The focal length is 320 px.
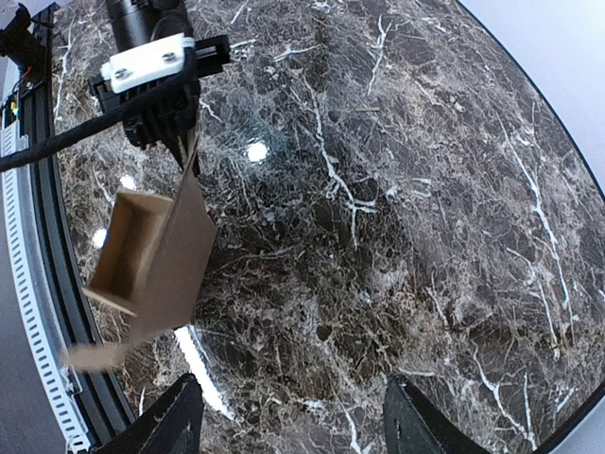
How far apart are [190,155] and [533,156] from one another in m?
0.428

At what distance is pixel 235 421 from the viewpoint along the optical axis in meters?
0.297

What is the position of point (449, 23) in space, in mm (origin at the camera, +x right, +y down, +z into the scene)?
(253, -333, 413)

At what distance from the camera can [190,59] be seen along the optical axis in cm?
17.5

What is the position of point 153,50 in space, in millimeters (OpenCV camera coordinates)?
(-87, -110, 168)

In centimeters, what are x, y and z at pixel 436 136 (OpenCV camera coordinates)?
(17.6, -11.3, 36.4)

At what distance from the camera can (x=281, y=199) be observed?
1.154 ft

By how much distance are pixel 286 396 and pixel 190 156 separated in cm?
24.8

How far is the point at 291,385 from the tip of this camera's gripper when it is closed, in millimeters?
239

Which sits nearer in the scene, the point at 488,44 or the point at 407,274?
the point at 407,274

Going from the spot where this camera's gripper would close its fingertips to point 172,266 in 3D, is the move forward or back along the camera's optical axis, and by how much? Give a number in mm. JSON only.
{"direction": "forward", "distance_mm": 147}

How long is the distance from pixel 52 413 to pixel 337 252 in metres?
0.426

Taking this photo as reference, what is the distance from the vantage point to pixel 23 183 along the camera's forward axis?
37.2cm

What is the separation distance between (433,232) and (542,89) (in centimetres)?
33.6

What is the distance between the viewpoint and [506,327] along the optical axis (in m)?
0.307

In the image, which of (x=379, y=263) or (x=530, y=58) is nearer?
(x=379, y=263)

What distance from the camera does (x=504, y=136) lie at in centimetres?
36.2

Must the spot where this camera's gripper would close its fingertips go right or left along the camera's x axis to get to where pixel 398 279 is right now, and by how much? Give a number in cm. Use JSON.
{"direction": "right", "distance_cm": 11.0}

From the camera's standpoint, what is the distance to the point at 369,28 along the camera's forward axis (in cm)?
40.9

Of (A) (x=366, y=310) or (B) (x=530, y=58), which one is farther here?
(B) (x=530, y=58)

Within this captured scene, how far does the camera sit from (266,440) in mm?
291

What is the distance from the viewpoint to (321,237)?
1.116ft

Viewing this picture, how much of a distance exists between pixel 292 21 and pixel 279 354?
0.449 metres

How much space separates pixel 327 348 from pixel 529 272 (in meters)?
0.262

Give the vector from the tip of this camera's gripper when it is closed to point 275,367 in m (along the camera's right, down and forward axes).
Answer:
(-0.019, 0.091, 0.217)
